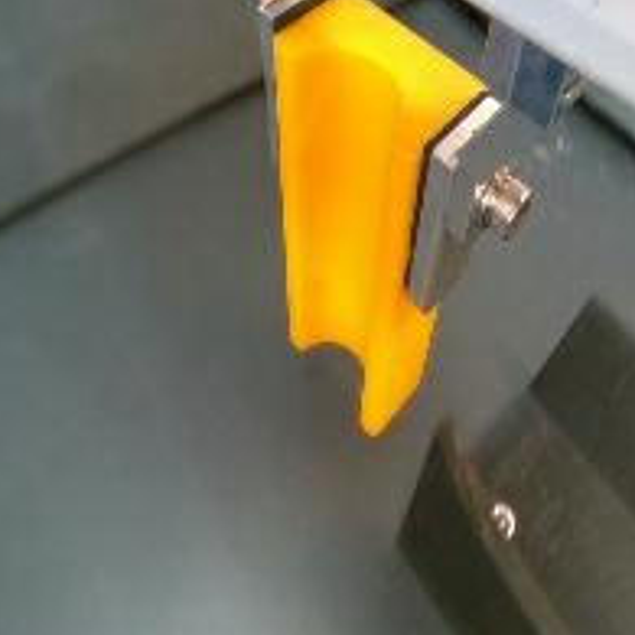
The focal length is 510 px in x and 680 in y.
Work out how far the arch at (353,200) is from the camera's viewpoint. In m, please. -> 0.147 m
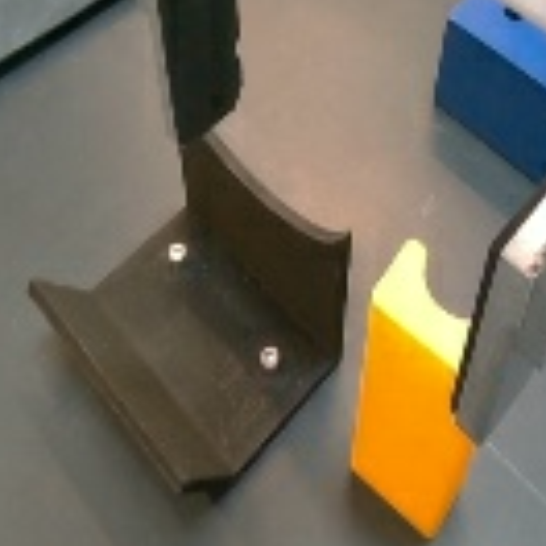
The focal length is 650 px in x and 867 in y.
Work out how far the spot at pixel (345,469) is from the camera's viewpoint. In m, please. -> 0.311 m
